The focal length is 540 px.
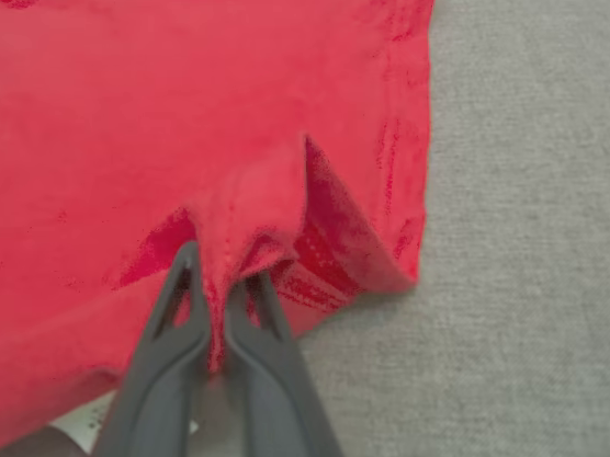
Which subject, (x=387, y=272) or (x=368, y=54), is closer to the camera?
(x=387, y=272)

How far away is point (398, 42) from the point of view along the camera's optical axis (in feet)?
0.770

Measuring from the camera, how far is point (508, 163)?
0.626 ft

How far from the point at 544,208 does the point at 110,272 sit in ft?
0.454

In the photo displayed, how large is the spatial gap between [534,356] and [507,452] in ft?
0.088

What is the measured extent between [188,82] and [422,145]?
10.4 centimetres

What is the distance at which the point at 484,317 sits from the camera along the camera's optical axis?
156 mm

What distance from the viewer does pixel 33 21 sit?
290 mm

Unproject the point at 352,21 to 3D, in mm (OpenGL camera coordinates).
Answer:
(21, 93, -246)

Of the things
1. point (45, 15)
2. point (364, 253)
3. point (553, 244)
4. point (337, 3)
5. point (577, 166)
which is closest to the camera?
point (364, 253)

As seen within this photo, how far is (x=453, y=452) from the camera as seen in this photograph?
135 mm

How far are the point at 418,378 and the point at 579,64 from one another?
0.152m

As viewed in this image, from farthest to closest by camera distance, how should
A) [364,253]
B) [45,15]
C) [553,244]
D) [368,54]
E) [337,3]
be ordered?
[45,15] > [337,3] > [368,54] > [553,244] > [364,253]

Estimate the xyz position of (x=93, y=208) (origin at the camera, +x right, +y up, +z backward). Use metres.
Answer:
(-0.077, 0.007, -0.185)

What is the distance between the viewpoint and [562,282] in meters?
0.162

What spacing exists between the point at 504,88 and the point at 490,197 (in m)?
0.059

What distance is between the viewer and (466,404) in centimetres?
14.1

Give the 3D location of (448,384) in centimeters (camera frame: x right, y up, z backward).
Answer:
(3.6, -4.0, -14.5)

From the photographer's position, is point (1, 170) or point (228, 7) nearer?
point (1, 170)

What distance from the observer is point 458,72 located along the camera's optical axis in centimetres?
22.7

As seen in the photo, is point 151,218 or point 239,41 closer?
point 151,218

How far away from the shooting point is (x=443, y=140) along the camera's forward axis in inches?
7.88

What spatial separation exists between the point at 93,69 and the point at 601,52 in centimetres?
21.9
